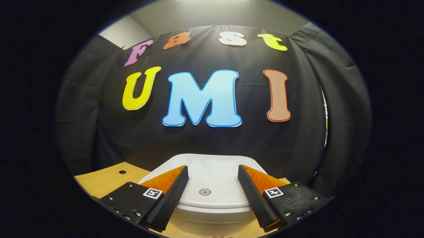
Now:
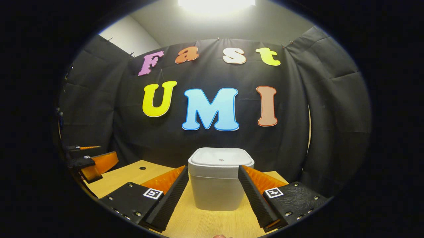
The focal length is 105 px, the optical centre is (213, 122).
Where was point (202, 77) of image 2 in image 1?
[192, 60]
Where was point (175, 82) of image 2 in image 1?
[158, 68]
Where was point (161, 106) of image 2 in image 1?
[140, 97]
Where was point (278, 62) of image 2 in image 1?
[285, 48]
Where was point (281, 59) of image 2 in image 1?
[287, 45]
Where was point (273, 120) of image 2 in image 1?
[285, 113]
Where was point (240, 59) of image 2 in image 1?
[240, 42]
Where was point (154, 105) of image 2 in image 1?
[134, 96]
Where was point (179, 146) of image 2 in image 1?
[160, 148]
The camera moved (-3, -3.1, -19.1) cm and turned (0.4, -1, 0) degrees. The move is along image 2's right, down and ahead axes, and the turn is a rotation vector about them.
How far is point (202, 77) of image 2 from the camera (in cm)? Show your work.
Same point in image 1: (192, 60)
Lens distortion: too large to triangulate
Estimated depth: about 67.1 cm
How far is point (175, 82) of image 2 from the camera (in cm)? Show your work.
Same point in image 1: (158, 68)
Lens distortion: too large to triangulate
Estimated depth: about 68.6 cm
